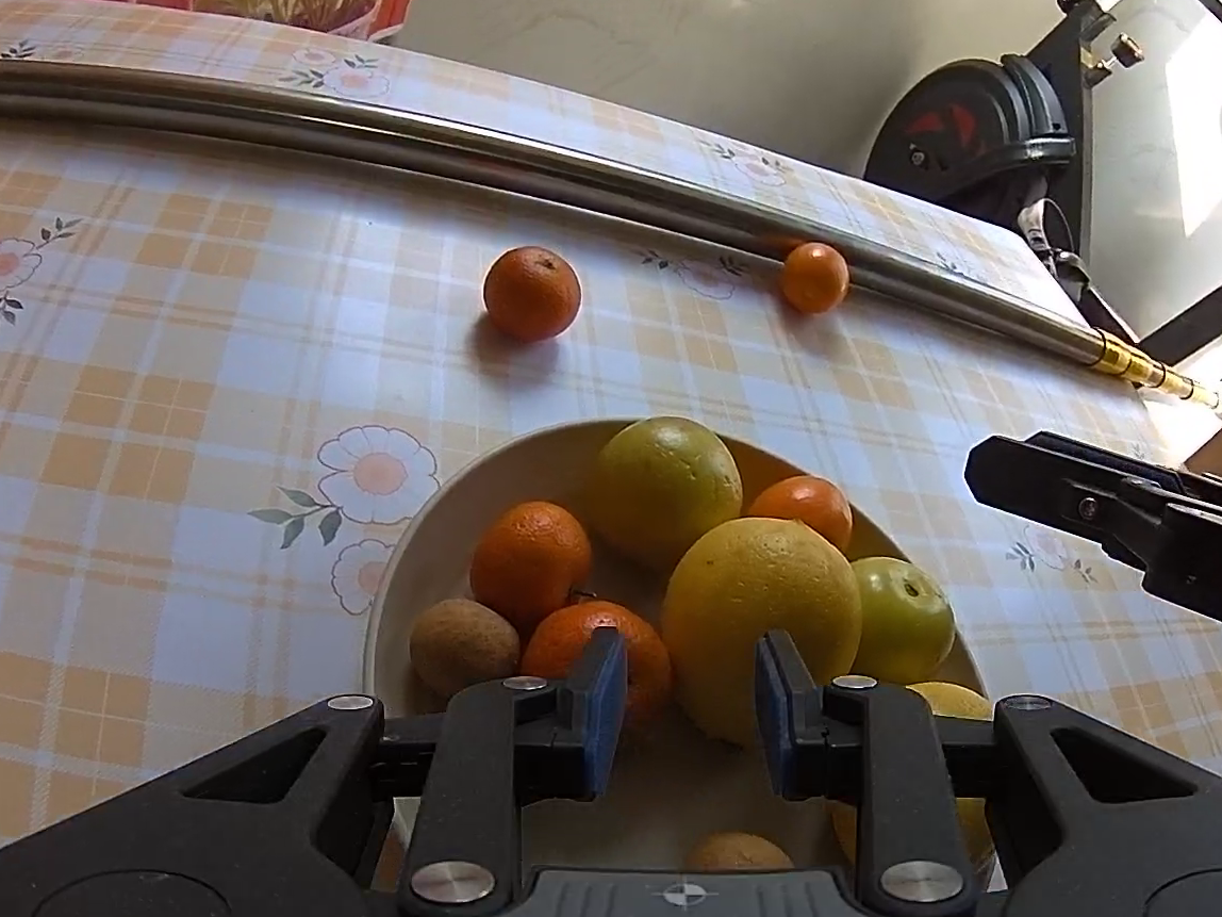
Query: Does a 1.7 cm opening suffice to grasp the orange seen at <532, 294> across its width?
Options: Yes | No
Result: No
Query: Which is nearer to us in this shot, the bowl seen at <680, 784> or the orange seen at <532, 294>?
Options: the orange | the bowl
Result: the bowl
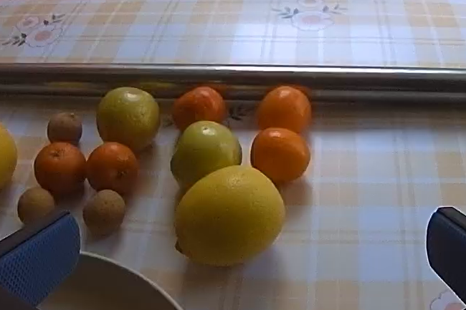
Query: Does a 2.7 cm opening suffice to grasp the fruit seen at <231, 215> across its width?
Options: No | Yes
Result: No
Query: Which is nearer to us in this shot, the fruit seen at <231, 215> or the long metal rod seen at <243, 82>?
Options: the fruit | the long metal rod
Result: the fruit
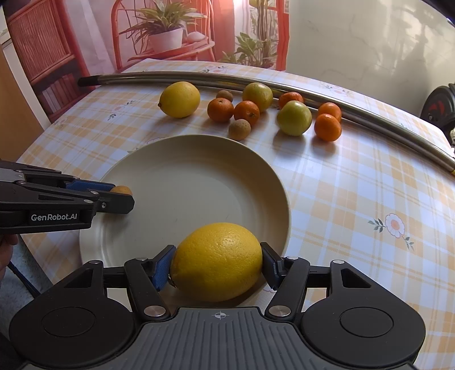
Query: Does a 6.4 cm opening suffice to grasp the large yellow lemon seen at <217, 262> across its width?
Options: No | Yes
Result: Yes
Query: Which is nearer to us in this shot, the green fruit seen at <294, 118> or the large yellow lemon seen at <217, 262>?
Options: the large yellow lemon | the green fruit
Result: the large yellow lemon
